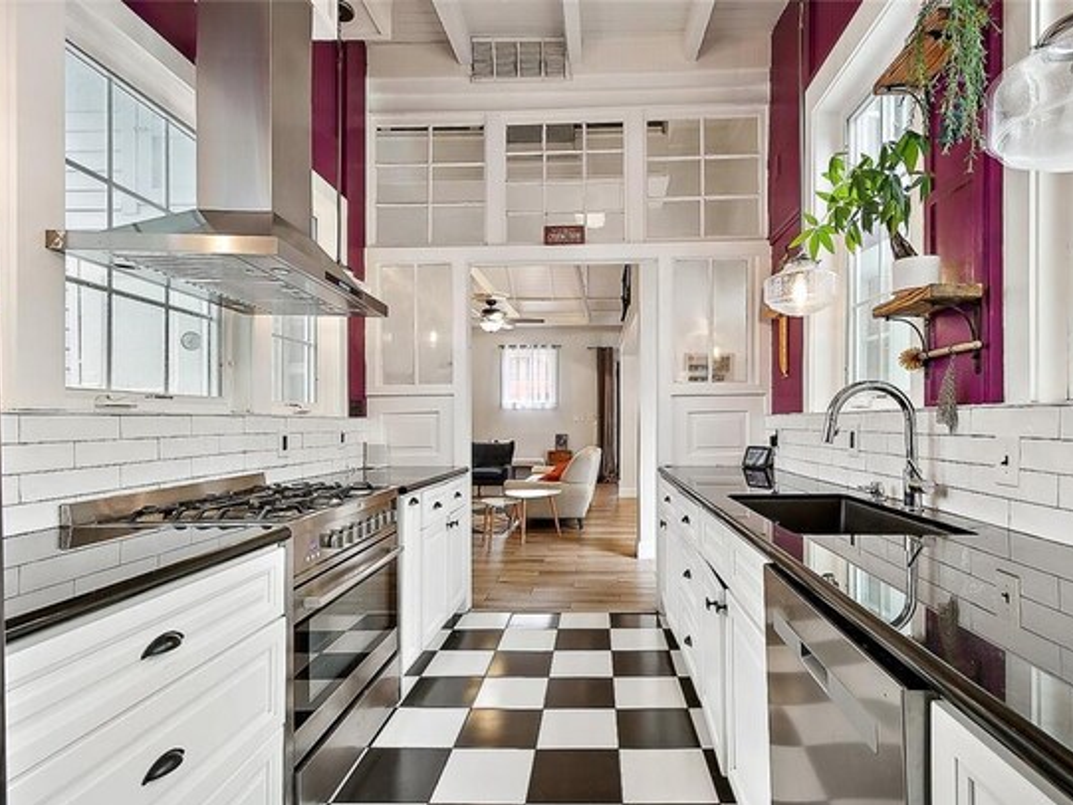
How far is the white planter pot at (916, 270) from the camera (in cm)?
179.4
